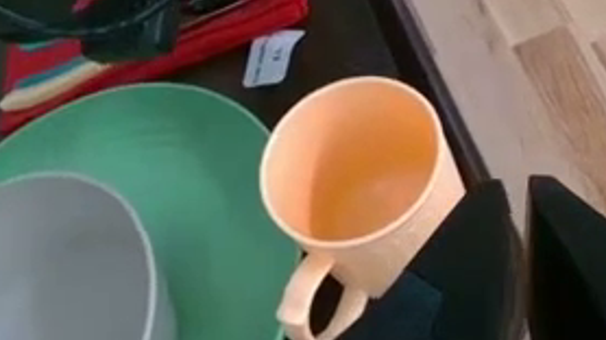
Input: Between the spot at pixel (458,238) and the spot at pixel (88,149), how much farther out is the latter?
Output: About 0.412 m
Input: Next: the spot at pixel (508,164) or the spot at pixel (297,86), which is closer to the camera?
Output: The spot at pixel (508,164)
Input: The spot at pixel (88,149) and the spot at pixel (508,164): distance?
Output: About 0.271 m
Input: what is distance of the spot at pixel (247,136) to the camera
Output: About 0.432 m
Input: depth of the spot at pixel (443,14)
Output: About 0.462 m
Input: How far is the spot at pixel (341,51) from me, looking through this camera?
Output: About 0.474 m
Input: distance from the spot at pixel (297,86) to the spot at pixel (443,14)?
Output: About 0.108 m
